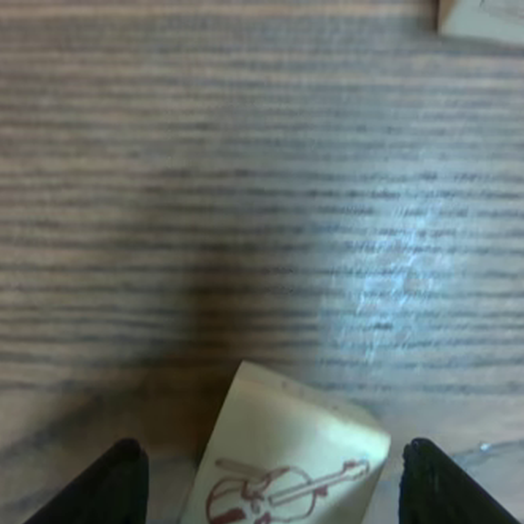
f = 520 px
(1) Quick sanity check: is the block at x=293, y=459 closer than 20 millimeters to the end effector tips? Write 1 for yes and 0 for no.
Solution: 1
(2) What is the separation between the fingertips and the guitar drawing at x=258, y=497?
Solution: 0.7 centimeters
